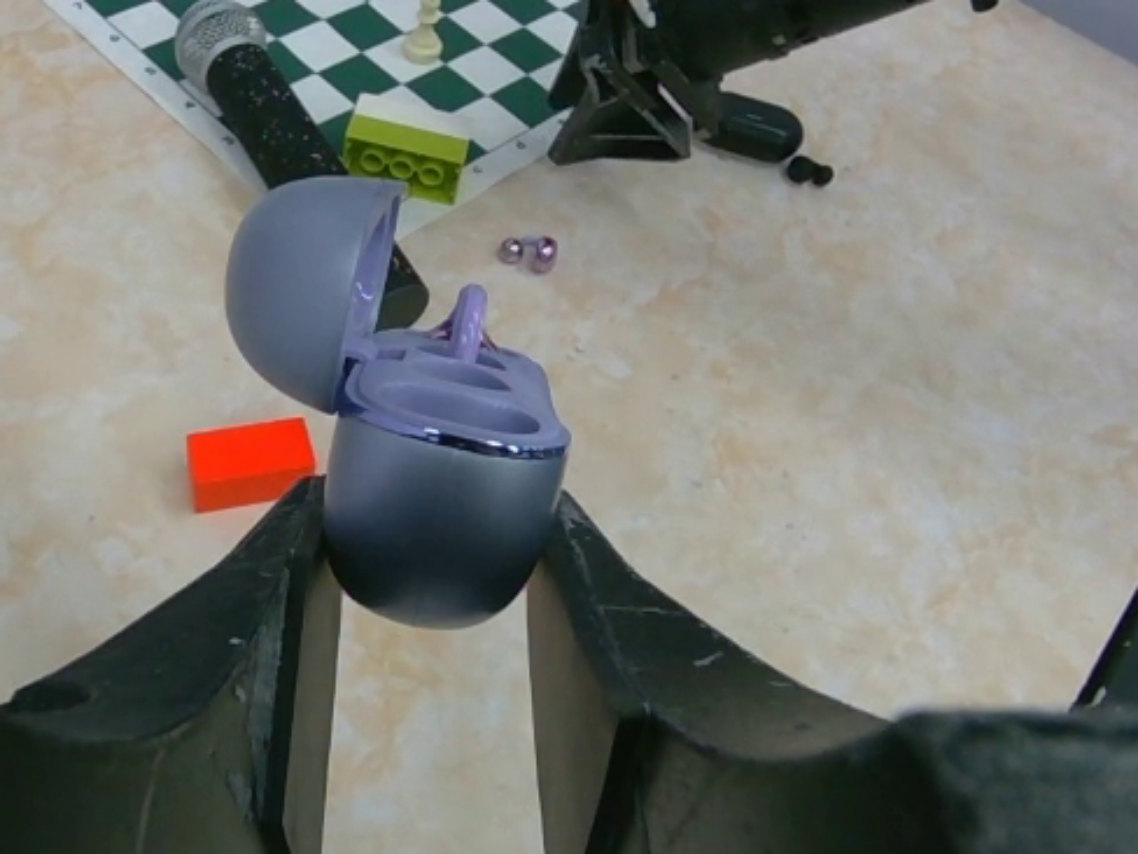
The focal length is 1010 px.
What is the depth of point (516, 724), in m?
0.388
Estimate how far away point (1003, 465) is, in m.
0.502
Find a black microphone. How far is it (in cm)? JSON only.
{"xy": [229, 68], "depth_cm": 53.4}
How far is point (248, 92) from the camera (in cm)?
52.6
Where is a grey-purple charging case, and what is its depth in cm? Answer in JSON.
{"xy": [444, 474], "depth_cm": 10.7}
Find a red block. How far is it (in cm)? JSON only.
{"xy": [250, 463], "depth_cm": 41.0}
